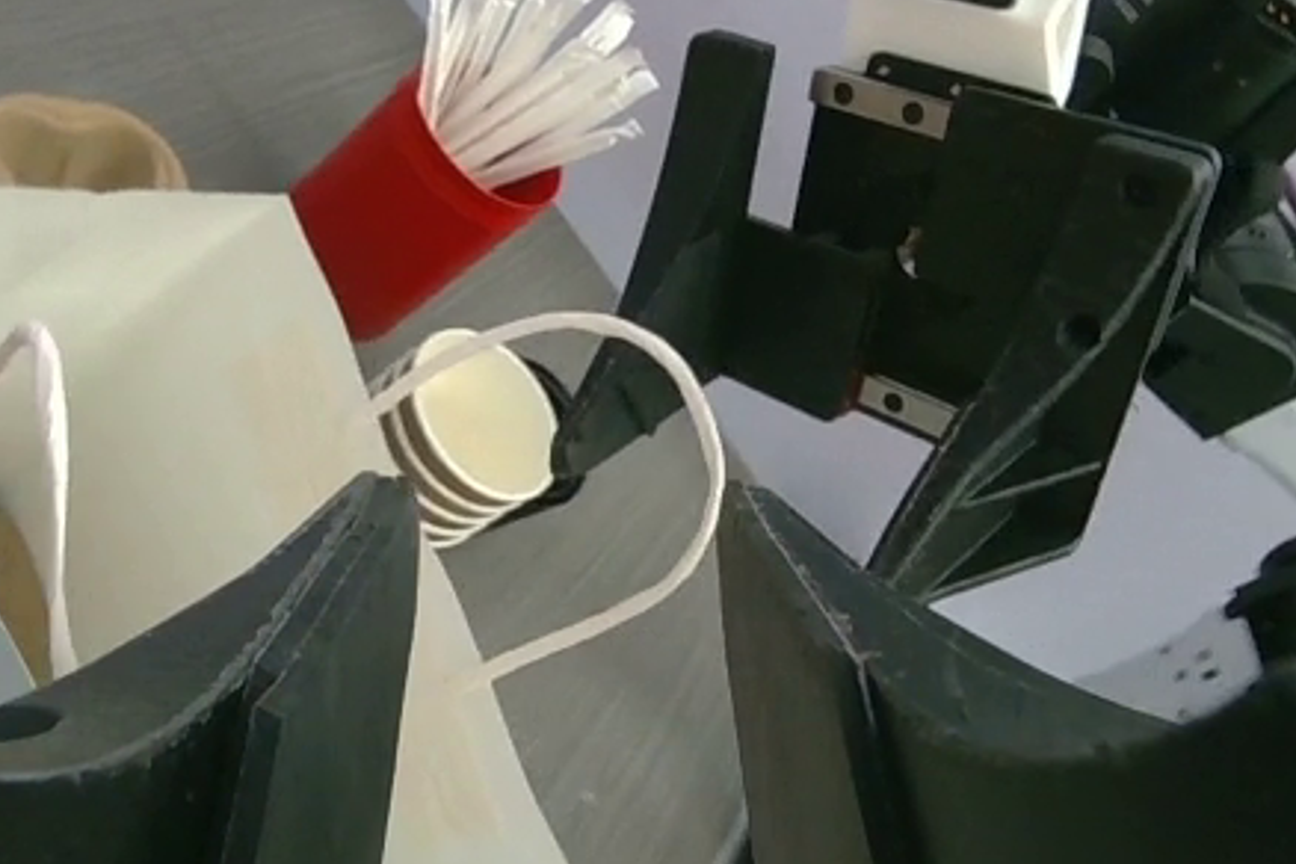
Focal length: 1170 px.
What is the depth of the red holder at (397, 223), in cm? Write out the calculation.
True size ≈ 9.6 cm
Edges: (358, 131), (467, 267)
Size in the image = sqrt((467 - 358)^2 + (267 - 131)^2) = 174 px
Distance from the camera = focal length * true size / size in the image = 1170 * 9.6 / 174 = 64.6 cm
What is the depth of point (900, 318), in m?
0.311
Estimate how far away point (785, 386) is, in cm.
33.0
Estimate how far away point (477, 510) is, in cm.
53.0
